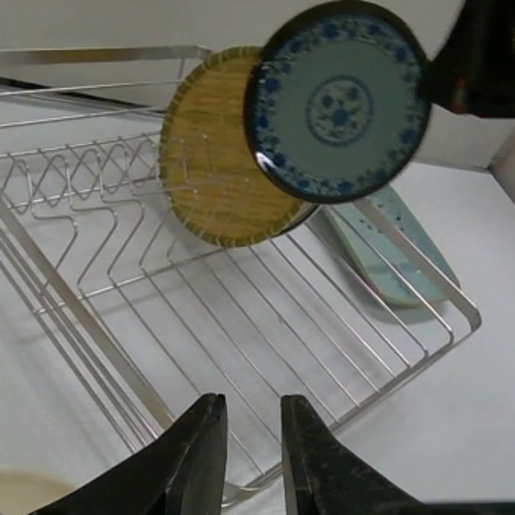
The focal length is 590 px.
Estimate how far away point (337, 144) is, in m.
0.46
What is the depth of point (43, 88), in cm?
63.8
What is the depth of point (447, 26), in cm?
74.7
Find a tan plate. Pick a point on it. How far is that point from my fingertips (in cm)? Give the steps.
Where the fingertips would meet: at (250, 404), depth ≈ 14.9 cm
Tan plate: at (217, 150), depth ≈ 54.4 cm
Forward = object depth − fingertip depth = 54.4 − 14.9 = 39.5 cm
Right of the fingertips ≈ -4.6 cm
Down from the fingertips ≈ -19.0 cm
Straight-line distance = √(forward² + right² + down²) = √(39.5² + (-4.6)² + (-19.0)²) = 44.1 cm
